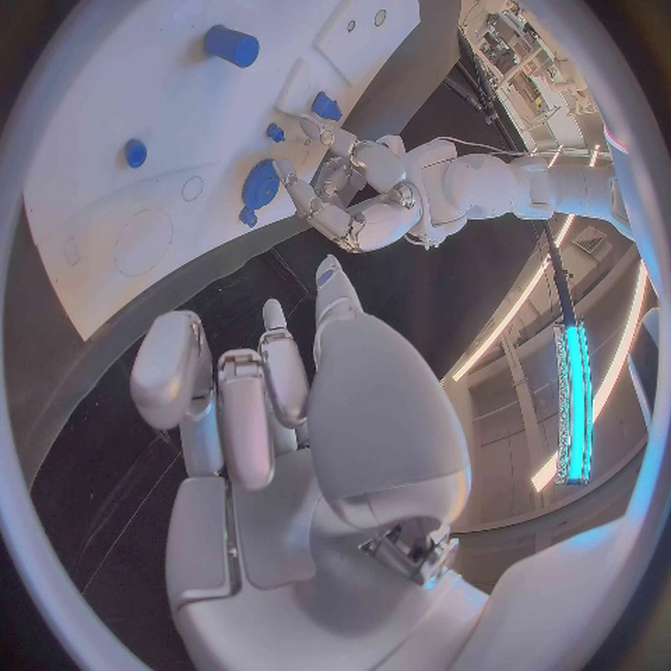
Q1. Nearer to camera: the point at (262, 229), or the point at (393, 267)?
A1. the point at (262, 229)

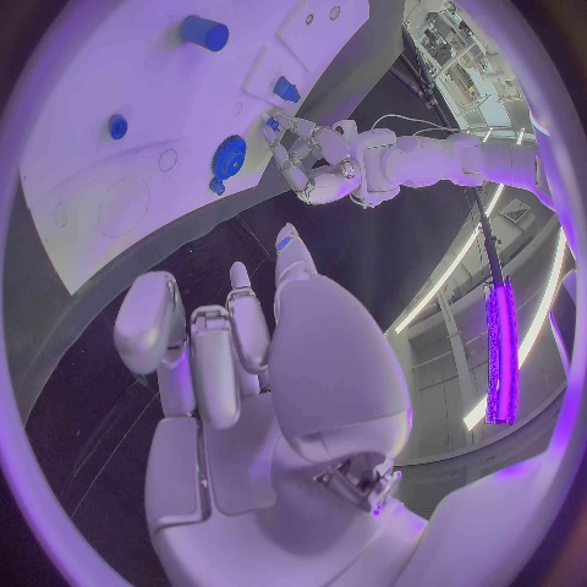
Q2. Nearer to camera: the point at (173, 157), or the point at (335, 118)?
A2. the point at (173, 157)

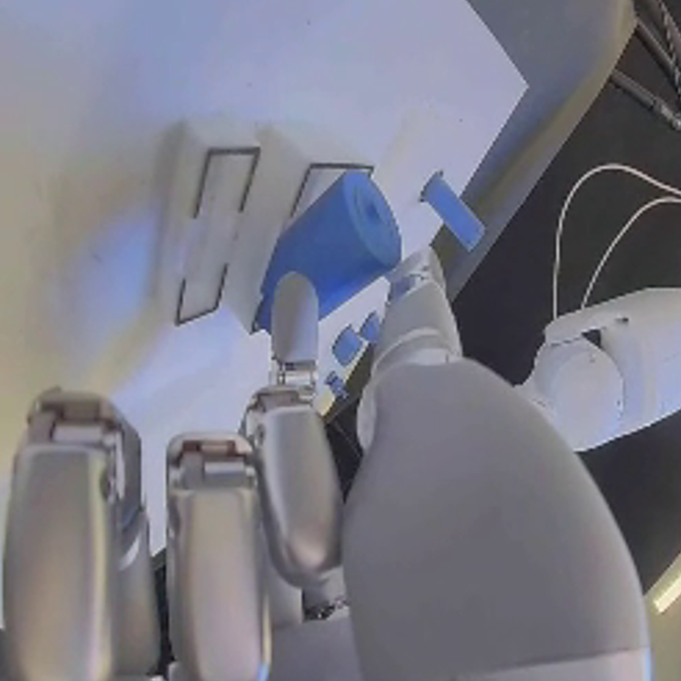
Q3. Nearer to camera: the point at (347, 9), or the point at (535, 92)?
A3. the point at (347, 9)

